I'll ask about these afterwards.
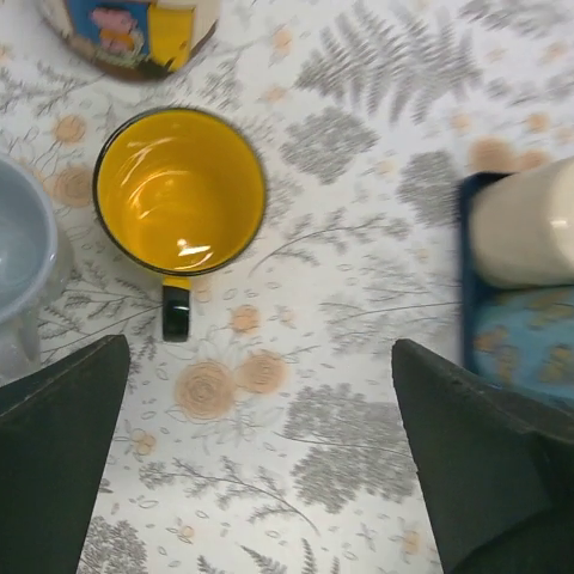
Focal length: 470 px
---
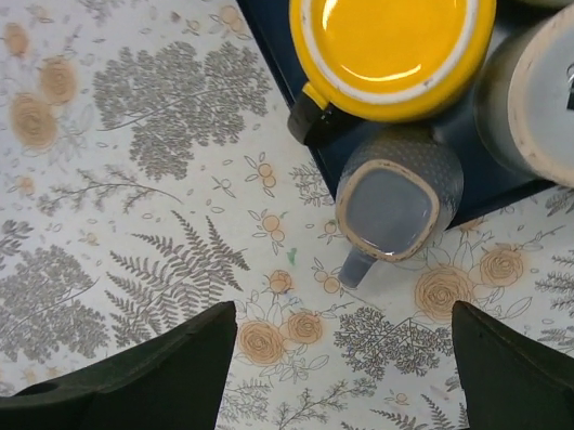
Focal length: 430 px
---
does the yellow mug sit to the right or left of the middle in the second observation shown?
right
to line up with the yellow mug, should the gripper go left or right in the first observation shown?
left
